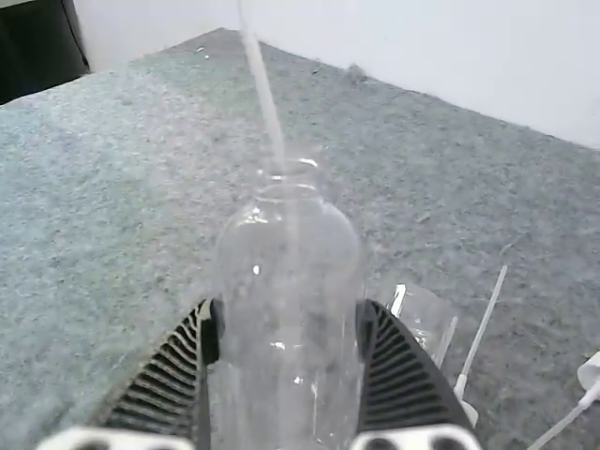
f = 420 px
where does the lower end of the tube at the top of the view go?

into the bottle's open neck

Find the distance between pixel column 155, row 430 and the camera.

around 78 millimeters

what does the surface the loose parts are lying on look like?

it's a grey, speckled surface that looks like carpet or felt.

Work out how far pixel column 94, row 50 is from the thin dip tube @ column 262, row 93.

around 857 millimeters

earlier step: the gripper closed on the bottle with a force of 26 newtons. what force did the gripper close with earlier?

it closed with a force of 26 newtons.

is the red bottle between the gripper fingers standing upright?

it's upright, but the bottle is clear, not red.

